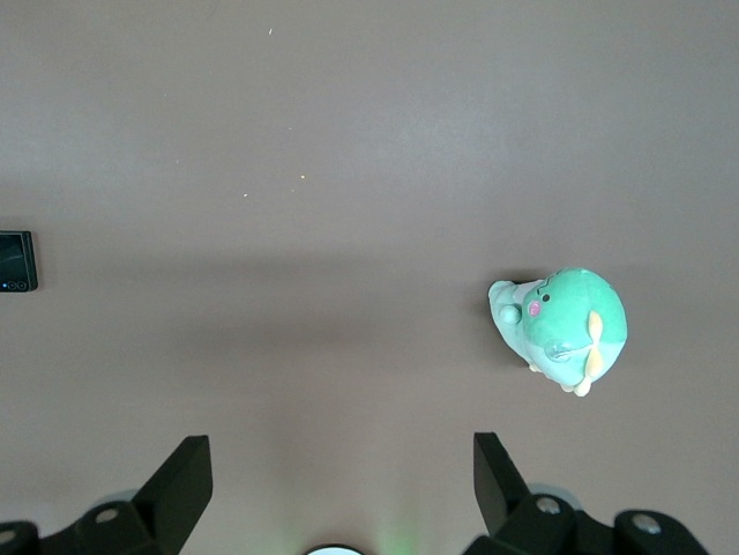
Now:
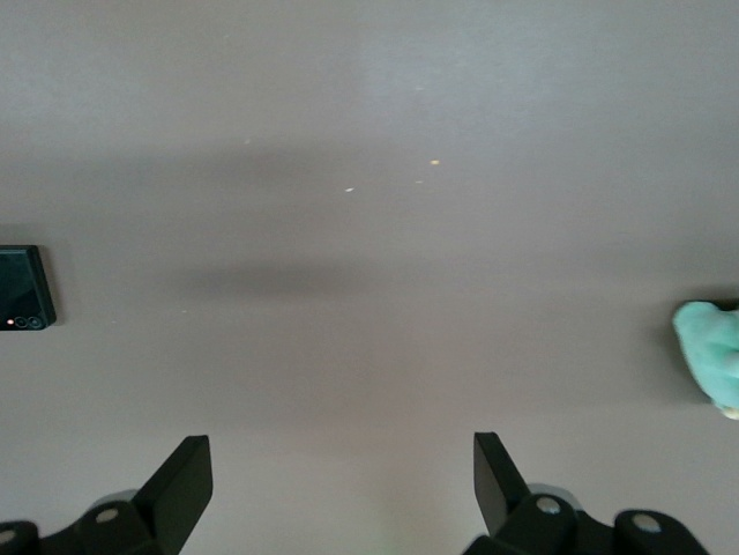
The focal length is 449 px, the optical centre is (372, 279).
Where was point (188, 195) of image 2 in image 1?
[136, 197]
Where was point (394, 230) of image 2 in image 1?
[277, 224]
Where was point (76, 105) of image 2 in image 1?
[67, 137]
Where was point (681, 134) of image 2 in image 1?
[471, 160]
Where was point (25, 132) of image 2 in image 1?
[32, 153]
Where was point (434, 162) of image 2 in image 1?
[302, 177]
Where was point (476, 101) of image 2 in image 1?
[328, 136]
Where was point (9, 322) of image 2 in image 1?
[4, 285]
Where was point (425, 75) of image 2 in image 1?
[293, 120]
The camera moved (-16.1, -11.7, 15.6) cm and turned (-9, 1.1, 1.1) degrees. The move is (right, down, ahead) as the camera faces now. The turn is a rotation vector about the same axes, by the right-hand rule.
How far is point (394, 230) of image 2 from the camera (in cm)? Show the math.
In image 1: (277, 224)
Lens distortion: small
With the camera's turn undone = (277, 224) rotated by (9, -1.1, -1.1) degrees = (263, 152)
Parallax in x = 263 - 394 = -131 px
Pixels from centre = 263 - 372 = -109 px
Depth = (focal length * move right - pixels from centre * move ahead) / parallax = (449 * (-16.1) - (-109) * 15.6) / (-131) = (-7228.9 - (-1700.4)) / (-131) = -5528.5 / (-131) = 42.2 cm
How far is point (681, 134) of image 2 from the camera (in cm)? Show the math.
In image 1: (471, 160)
Lens distortion: small
With the camera's turn undone = (471, 160) rotated by (9, -1.1, -1.1) degrees = (464, 79)
Parallax in x = 464 - 681 = -217 px
Pixels from centre = 464 - 372 = 92 px
Depth = (focal length * move right - pixels from centre * move ahead) / parallax = (449 * (-16.1) - 92 * 15.6) / (-217) = (-7228.9 - 1435.2) / (-217) = -8664.1 / (-217) = 39.9 cm
